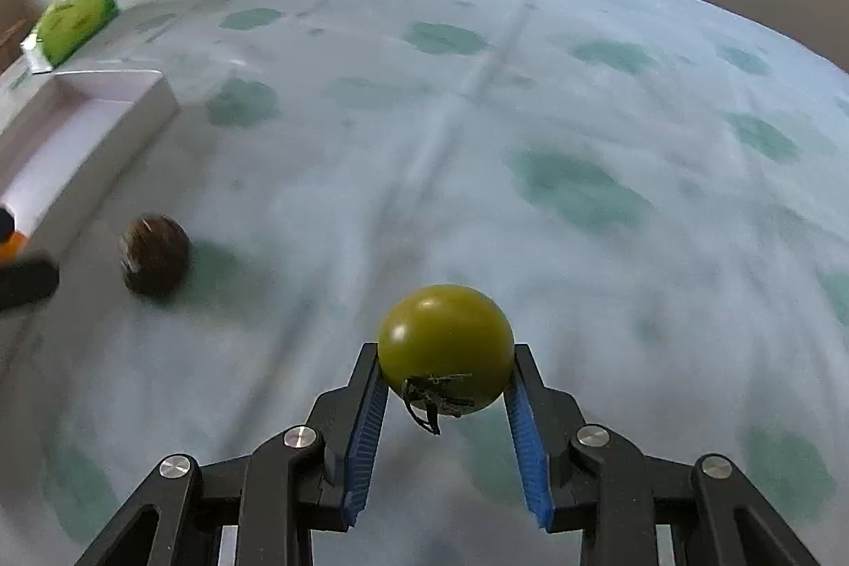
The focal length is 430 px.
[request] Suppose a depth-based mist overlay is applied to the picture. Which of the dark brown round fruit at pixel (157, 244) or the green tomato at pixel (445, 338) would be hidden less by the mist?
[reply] the green tomato
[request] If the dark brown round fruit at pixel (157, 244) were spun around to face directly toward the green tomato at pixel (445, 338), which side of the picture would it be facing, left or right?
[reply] right
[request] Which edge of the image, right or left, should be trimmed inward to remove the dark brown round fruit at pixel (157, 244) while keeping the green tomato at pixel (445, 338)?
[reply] left
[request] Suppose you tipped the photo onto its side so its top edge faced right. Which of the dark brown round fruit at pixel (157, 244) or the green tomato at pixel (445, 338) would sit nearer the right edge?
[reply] the dark brown round fruit
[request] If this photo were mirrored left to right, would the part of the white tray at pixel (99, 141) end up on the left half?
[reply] no
